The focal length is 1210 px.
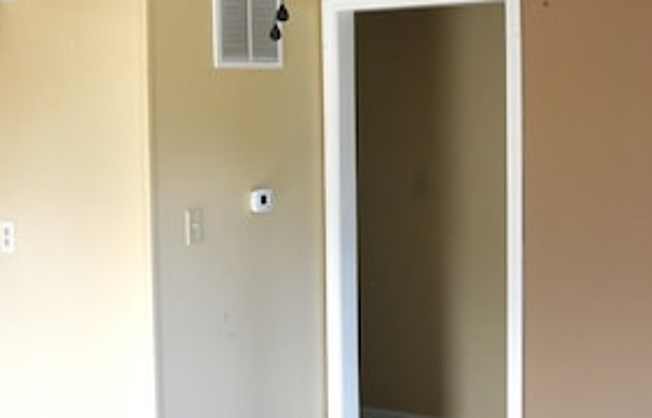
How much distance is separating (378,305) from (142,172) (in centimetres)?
255

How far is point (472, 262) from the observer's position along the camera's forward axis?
6022 millimetres

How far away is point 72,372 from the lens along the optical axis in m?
4.23

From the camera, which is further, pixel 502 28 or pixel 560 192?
pixel 502 28

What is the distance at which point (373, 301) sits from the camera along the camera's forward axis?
6.33 meters

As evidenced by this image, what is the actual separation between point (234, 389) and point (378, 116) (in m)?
2.21

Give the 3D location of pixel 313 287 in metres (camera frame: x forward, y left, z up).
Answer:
(4.89, 0.05, -0.32)

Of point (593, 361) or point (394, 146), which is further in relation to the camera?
point (394, 146)

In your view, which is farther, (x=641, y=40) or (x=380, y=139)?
(x=380, y=139)

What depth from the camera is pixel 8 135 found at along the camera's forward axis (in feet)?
14.2

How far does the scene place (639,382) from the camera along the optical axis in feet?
14.2

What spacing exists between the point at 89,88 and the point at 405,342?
8.77ft

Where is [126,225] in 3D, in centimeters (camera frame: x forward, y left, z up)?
(405, 68, -5)

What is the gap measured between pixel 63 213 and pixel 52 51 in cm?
57

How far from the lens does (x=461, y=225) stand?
6041mm

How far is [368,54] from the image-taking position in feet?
20.5

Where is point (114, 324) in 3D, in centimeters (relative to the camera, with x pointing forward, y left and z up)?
(411, 73, -40)

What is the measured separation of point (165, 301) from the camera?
13.4 feet

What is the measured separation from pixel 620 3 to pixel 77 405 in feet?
7.70

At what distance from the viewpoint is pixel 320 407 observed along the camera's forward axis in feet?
16.2

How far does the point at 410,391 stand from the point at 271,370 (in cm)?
175
